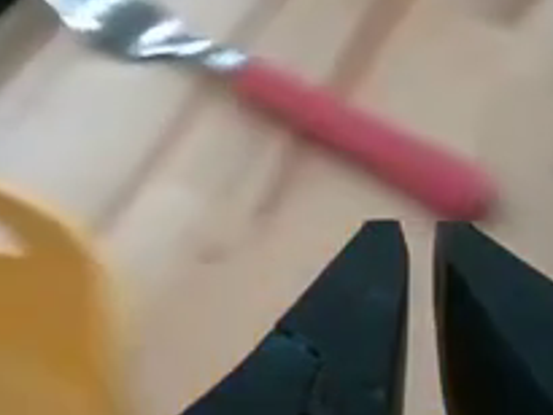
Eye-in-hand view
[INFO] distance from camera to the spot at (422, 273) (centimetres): 25.3
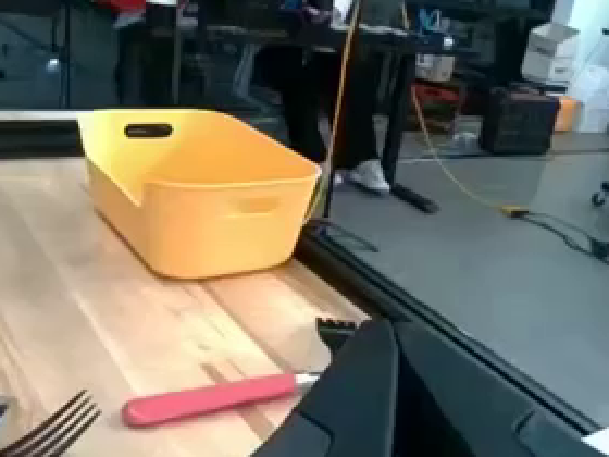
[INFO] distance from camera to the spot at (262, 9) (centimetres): 251.2
